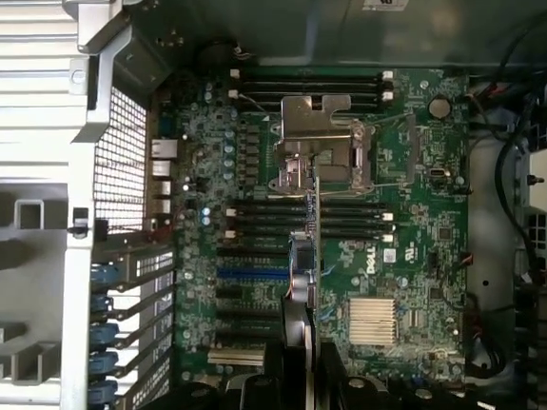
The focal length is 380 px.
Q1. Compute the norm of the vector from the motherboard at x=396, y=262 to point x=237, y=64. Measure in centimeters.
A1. That's roughly 25.1 cm.

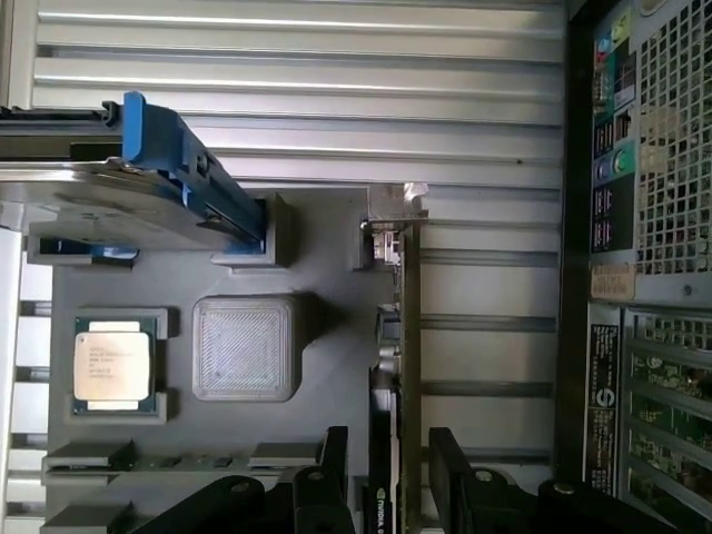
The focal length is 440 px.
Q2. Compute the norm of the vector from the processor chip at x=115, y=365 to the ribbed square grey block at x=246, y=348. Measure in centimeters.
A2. That's roughly 16.3 cm.

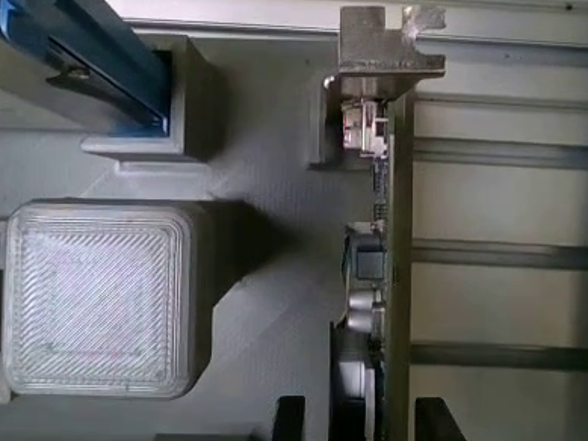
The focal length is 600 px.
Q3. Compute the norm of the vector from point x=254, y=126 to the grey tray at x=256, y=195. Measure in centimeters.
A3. That's roughly 2.7 cm.

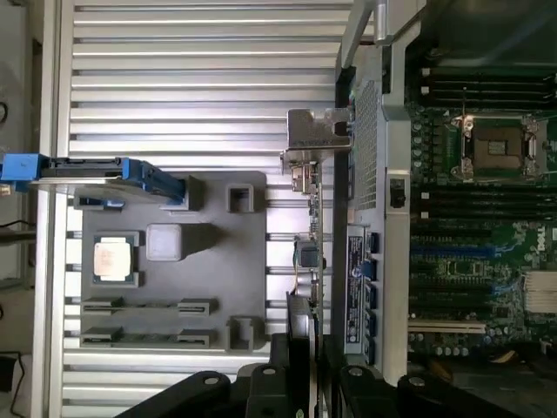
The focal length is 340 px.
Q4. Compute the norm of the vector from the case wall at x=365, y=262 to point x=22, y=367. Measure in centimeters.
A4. That's roughly 148.9 cm.

